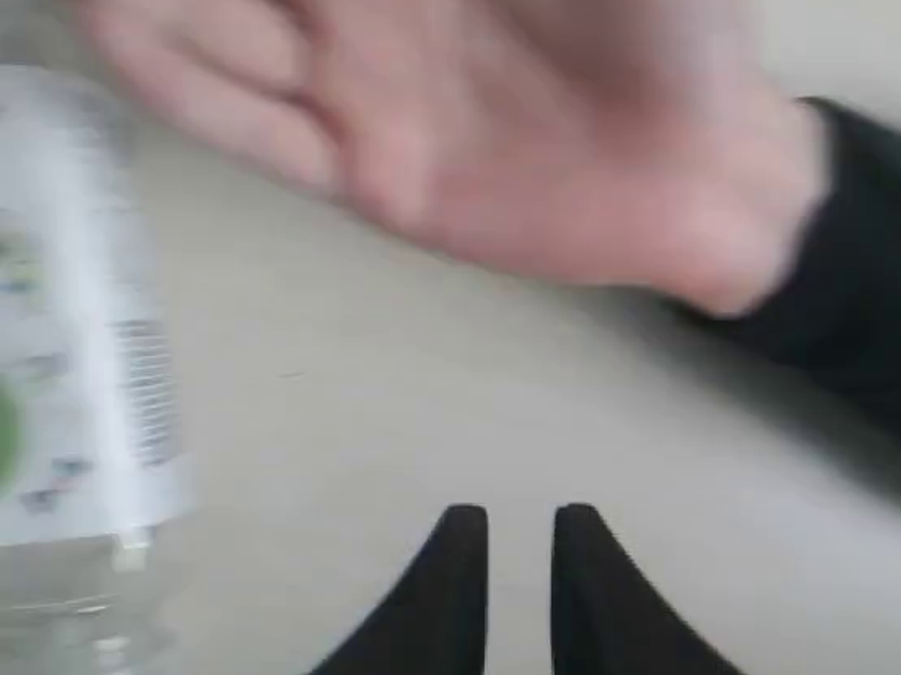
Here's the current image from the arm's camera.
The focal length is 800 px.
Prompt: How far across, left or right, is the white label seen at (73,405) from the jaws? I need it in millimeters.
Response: Should be 135mm to the left.

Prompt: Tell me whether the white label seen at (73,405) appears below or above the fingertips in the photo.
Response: The white label seen at (73,405) appears above the fingertips in the photo.

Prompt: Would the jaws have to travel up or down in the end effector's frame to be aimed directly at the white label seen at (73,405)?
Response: It's down in the gripper's frame.

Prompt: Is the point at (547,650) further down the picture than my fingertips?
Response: Yes.

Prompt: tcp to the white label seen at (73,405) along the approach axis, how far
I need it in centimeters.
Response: Estimated 12.5cm.

